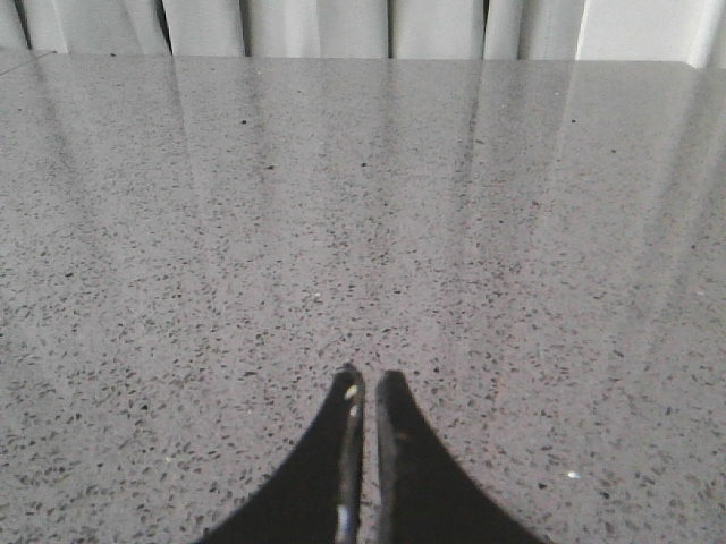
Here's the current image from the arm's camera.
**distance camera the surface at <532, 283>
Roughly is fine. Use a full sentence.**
The estimated depth of the surface at <532, 283> from the camera is 252 mm.

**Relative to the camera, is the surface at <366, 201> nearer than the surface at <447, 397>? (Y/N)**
N

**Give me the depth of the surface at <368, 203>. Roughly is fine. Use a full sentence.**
The range from the camera to the surface at <368, 203> is 319 mm.

